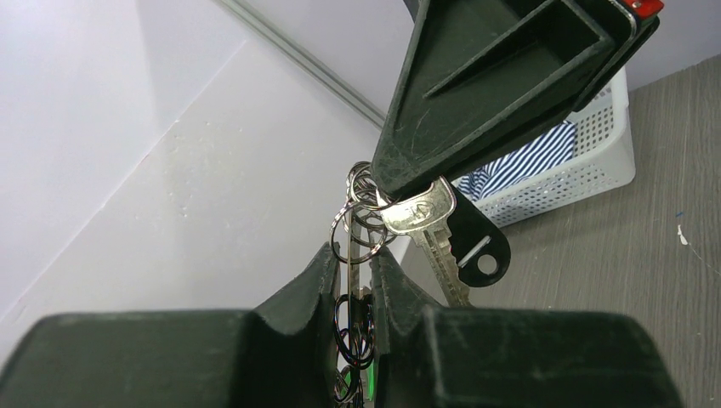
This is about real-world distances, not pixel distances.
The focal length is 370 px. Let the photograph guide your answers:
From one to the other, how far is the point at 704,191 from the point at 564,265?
16.9 centimetres

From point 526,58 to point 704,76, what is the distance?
56.3 cm

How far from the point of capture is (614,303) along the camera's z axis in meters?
0.41

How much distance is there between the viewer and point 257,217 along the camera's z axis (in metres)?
0.76

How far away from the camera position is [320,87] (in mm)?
883

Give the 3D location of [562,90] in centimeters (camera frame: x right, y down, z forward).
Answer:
(6.0, -3.5, 10.9)

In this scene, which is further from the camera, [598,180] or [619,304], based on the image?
[598,180]

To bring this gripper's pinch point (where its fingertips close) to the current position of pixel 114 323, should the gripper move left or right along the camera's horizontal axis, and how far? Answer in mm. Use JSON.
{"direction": "left", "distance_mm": 20}

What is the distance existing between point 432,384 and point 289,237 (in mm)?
771

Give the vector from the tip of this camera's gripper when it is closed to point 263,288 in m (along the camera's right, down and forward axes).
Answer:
(-0.195, 0.149, 0.595)

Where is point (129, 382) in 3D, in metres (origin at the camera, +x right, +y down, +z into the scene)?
(-0.019, 0.015, 0.030)

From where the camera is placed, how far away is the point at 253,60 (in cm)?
81.5

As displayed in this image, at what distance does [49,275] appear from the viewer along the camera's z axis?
59.7 centimetres

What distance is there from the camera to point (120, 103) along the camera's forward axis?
680 mm

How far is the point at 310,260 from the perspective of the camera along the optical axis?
0.80 m

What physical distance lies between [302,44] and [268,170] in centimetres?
30.9

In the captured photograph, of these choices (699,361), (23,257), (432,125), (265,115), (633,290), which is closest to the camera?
(432,125)

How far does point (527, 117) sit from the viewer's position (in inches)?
4.41

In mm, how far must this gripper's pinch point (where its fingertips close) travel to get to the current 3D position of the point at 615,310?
399

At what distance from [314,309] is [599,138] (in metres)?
0.63

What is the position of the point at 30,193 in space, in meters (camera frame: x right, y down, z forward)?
(-0.547, -0.022, 0.602)

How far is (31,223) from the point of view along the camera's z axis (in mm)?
597

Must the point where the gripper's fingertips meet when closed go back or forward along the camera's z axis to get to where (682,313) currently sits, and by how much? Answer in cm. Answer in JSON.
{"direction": "forward", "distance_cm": 20.5}

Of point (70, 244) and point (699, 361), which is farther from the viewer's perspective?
point (70, 244)

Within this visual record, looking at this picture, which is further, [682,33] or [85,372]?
[682,33]

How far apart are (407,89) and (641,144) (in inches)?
21.24

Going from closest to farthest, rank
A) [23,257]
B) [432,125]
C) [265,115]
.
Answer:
[432,125] → [23,257] → [265,115]
